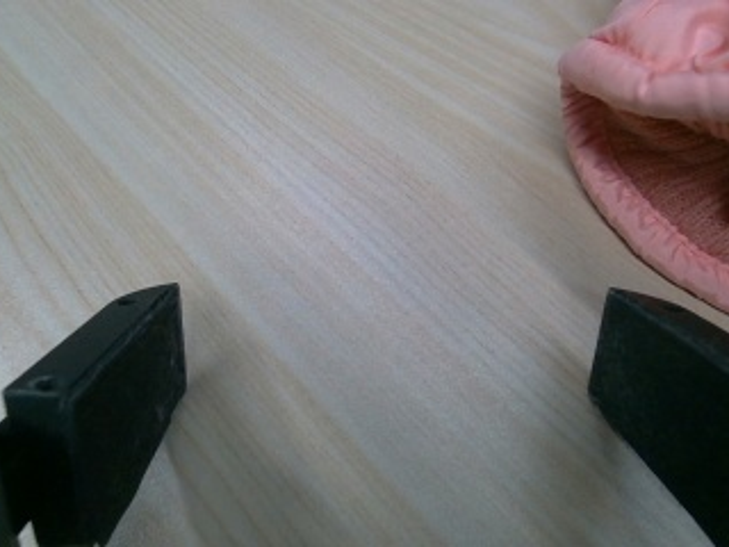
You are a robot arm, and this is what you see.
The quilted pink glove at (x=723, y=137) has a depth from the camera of 10 cm.
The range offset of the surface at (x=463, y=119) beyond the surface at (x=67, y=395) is 9 cm.
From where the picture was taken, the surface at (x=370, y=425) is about 10 cm away.
